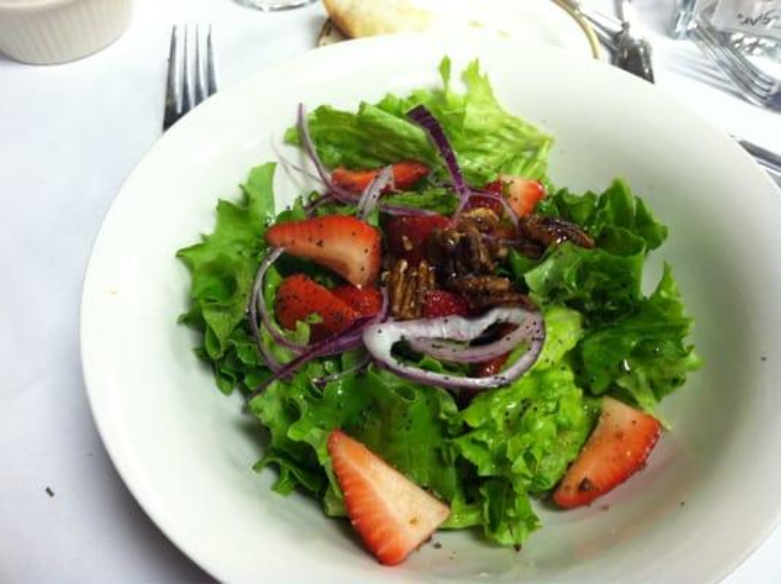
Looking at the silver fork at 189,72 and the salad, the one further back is the silver fork.
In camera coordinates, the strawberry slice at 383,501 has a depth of 0.362 m.
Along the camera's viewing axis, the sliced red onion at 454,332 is 0.397 m out.
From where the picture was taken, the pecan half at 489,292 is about 0.401 m away.
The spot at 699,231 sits 0.417 m from the camera.
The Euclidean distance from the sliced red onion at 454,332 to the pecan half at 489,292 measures 0.019 m.
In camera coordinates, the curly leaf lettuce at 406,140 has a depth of 0.442 m.
